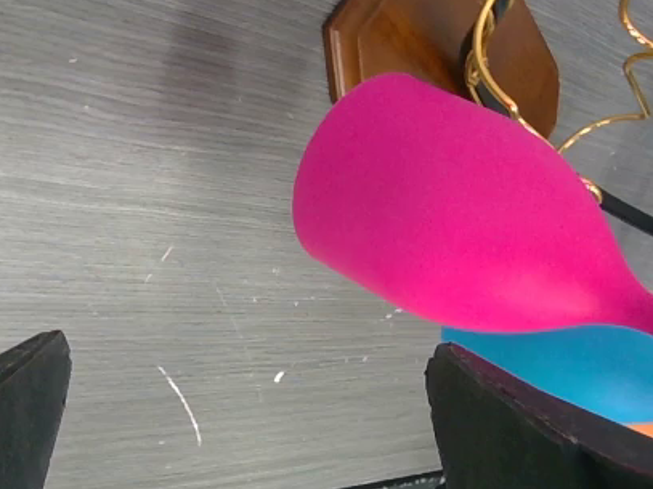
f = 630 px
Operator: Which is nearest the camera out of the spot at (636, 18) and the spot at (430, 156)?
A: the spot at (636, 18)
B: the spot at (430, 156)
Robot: B
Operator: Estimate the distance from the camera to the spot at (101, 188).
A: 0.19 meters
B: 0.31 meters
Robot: B
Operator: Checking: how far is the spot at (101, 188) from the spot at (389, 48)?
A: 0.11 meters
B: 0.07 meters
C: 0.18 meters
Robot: C
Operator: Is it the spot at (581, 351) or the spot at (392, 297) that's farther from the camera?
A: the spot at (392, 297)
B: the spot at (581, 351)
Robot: B
